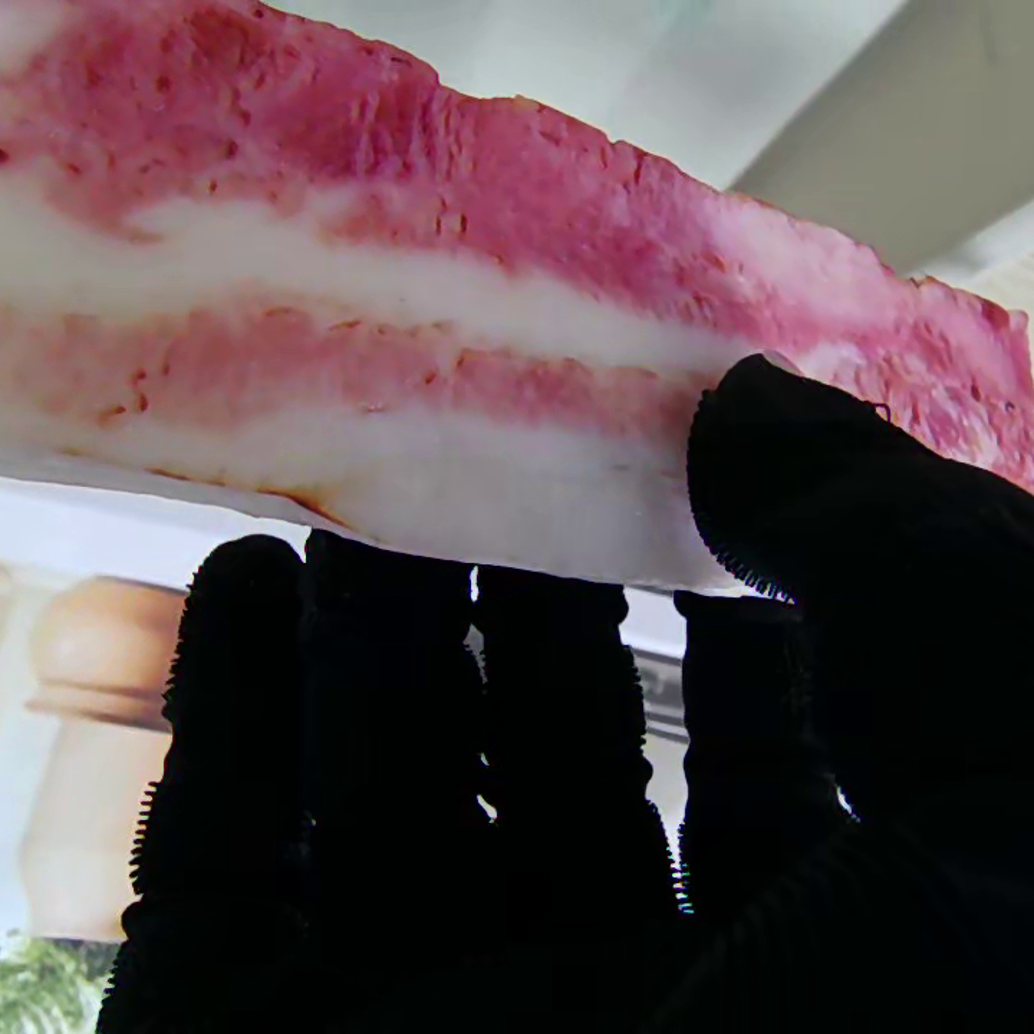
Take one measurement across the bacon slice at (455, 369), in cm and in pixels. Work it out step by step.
Physical span ~ 5.7 cm
Edge pixels: (424, 553), (503, 100)
Span in pixels = sqrt((503 - 424)**2 + (553 - 100)**2) = 460 px
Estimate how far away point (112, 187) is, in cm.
8.2
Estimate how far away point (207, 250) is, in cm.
8.5
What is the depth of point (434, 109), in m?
0.10
